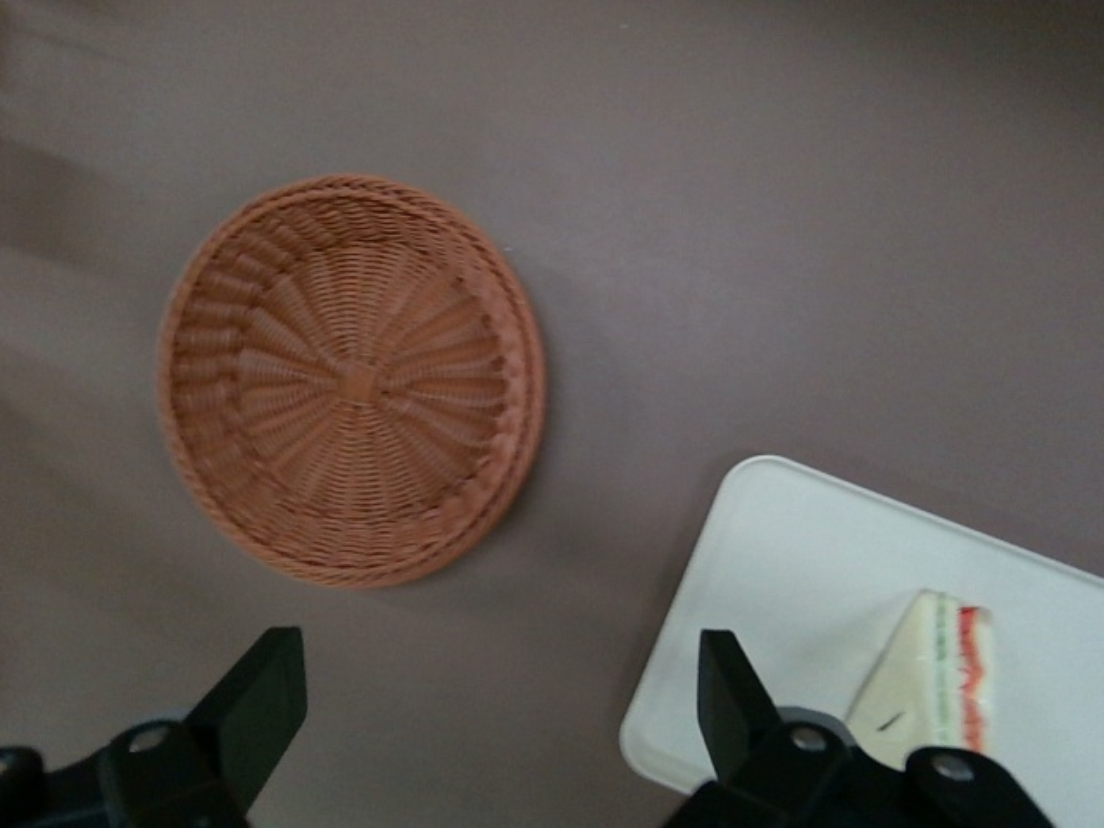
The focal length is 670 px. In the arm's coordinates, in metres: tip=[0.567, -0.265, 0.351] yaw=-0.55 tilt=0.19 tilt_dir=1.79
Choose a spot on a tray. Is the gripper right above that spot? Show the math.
Tray: at (777, 570)
Spot straight below the gripper: (598, 476)
Offset right in the picture ≈ 0.132 m
Offset up in the picture ≈ -0.069 m
Picture right, in the arm's axes = (cos(yaw), sin(yaw)) = (cos(-0.55), sin(-0.55)) = (0.853, -0.523)
Picture up, in the arm's axes = (-sin(yaw), cos(yaw)) = (0.523, 0.853)
Move = offset right × picture right + offset up × picture up = 0.132 × (0.853, -0.523) + (-0.069) × (0.523, 0.853) = (0.077, -0.128) m
New position = tip + move = (0.567, -0.265) + (0.077, -0.128) = (0.644, -0.393) m
Distance to move = √(0.077² + (-0.128)²) = 0.149 m
Lined up (within 0.02 m)? 0.149 ≥ 0.02, so no
